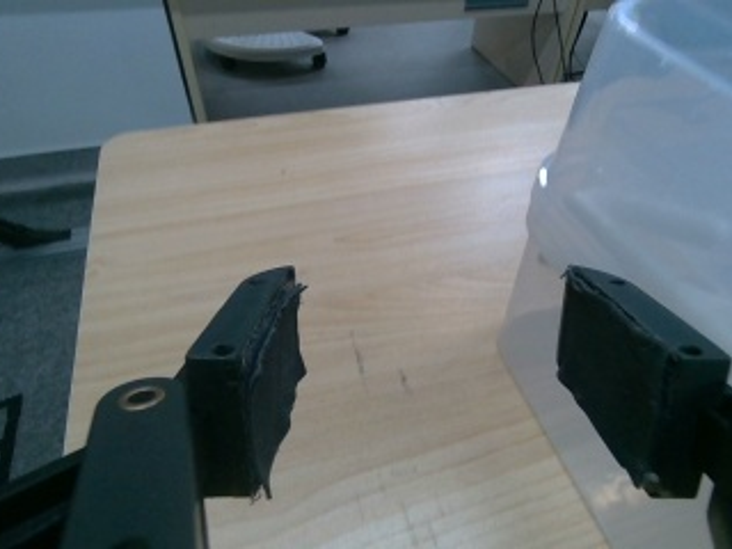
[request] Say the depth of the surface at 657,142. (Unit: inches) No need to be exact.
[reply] Approximately 6 inches
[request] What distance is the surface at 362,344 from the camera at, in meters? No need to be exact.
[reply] Approximately 0.29 meters
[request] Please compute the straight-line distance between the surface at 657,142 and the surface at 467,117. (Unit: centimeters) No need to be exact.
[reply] Approximately 34 centimeters
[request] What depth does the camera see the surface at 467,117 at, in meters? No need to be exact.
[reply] Approximately 0.47 meters
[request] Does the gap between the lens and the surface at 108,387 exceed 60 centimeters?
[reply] No
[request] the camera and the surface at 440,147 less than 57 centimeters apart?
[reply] Yes
